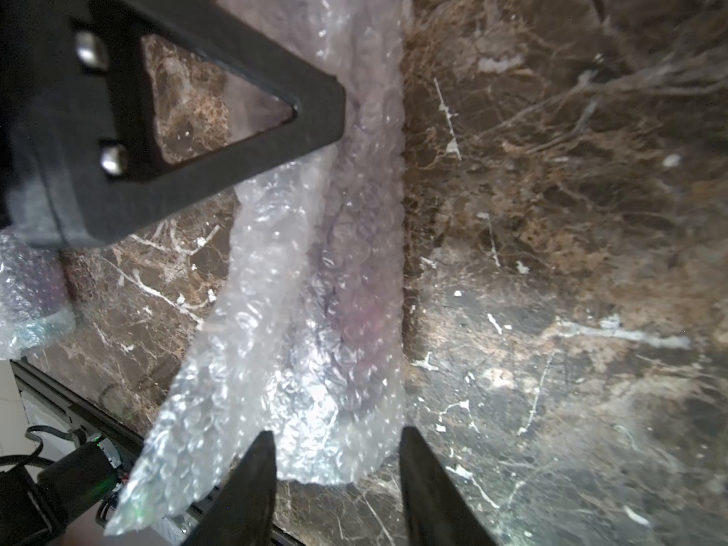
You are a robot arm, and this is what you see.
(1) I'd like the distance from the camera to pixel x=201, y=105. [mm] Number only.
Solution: 190
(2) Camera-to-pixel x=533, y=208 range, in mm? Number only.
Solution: 135
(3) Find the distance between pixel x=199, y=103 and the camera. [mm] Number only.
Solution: 190
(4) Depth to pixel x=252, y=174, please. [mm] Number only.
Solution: 89
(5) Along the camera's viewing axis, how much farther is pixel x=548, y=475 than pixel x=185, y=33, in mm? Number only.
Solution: 91
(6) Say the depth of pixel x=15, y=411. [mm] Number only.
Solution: 481
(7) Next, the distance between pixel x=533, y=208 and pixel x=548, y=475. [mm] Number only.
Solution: 123
